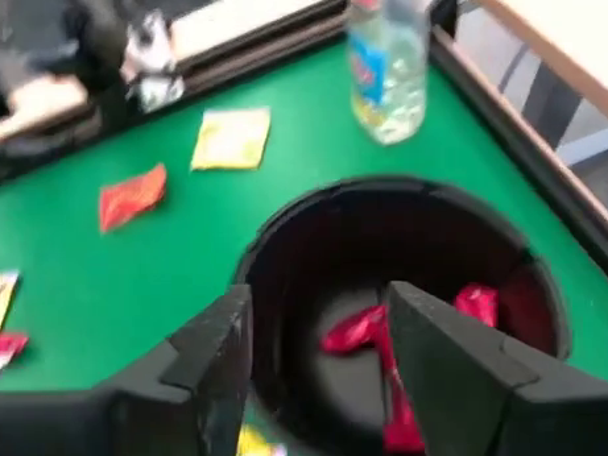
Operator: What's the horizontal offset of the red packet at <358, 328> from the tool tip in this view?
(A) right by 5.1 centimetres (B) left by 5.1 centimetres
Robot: A
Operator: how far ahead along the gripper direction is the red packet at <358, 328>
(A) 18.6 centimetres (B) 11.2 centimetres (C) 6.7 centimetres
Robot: A
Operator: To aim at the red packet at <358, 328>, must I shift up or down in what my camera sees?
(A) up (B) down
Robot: B
